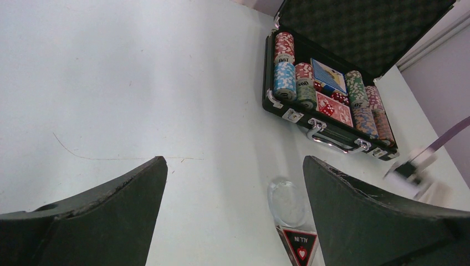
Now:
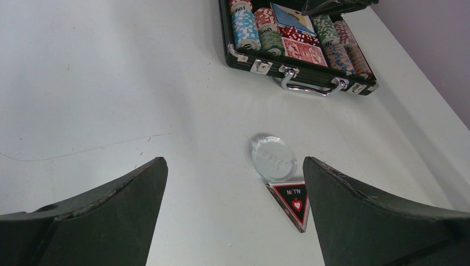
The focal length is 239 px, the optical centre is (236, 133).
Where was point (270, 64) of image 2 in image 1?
[301, 114]
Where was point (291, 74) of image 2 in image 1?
[318, 128]
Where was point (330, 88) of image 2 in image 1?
[351, 147]
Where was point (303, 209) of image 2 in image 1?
[307, 258]
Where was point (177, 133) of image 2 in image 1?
[207, 160]
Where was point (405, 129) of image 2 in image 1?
hidden
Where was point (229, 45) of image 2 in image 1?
[268, 90]
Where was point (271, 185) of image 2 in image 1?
[281, 228]
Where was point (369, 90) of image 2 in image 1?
[389, 157]
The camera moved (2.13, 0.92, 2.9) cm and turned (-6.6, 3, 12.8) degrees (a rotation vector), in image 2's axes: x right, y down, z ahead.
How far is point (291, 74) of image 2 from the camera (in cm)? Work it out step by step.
Match in image 1: (318, 128)
Lens distortion: small
Without the rotation = (318, 128) rotated by (6.6, -3, -12.8) degrees = (299, 84)
Parallax in y = 84 - 74 = 10 px
Pixels from centre = 84 - 133 = -49 px
Depth = (focal length · move down - pixels from centre · move ahead) / parallax = (239 · 0.92 - (-49) · 2.9) / 10 = (219.88 - (-142.1)) / 10 = 361.98 / 10 = 36.2 cm
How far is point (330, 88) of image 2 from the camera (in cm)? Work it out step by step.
Match in image 1: (351, 147)
Lens distortion: small
Without the rotation = (351, 147) rotated by (6.6, -3, -12.8) degrees = (334, 96)
Parallax in y = 96 - 88 = 8 px, too small to triangulate
Depth by eye ≈ 41.9 cm
